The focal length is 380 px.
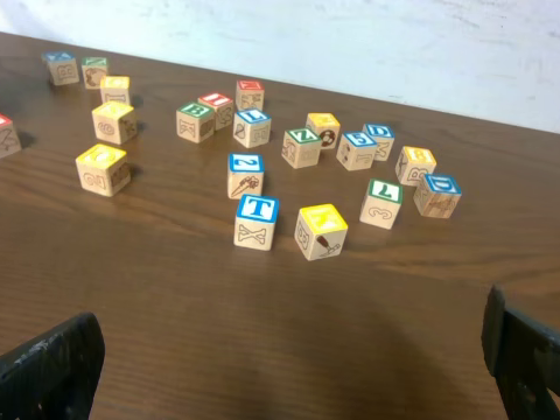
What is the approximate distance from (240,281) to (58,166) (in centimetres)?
21.2

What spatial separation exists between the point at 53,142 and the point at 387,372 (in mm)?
366

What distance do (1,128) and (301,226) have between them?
0.278 m

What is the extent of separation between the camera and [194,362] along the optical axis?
224mm

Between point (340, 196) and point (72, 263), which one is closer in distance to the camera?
point (72, 263)

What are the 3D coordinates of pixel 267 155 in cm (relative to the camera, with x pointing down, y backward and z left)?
(-5.8, -40.6, 1.3)

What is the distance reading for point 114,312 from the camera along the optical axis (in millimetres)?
243

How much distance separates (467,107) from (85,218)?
1.715 feet

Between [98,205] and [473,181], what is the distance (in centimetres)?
38.0

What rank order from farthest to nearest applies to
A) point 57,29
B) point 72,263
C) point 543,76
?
point 57,29 > point 543,76 > point 72,263

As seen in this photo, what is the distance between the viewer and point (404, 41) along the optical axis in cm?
51.0

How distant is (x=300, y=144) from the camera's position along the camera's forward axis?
0.378 m

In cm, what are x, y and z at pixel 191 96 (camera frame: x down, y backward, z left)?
(-14.8, -49.5, 11.4)

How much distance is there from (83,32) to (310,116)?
39.7cm

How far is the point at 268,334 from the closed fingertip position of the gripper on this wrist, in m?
0.155

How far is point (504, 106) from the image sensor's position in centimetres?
54.1

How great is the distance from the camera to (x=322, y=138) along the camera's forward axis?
0.417 m

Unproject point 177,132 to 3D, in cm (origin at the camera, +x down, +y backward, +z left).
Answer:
(-8.6, -42.0, 11.2)

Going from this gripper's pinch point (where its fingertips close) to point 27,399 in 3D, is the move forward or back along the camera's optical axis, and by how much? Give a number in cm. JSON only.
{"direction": "back", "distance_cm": 2.8}

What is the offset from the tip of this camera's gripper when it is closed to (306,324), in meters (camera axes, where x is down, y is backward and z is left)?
(0.042, -0.157, -0.015)

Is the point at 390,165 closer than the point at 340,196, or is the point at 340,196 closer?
the point at 340,196

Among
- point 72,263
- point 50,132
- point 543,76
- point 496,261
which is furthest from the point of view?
point 543,76

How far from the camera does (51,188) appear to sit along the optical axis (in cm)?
32.6

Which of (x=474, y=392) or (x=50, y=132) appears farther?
(x=50, y=132)

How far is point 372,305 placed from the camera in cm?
27.0

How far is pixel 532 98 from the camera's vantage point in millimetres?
527

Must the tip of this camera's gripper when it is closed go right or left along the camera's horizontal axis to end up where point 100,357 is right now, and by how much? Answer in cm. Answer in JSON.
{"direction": "left", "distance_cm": 4.5}
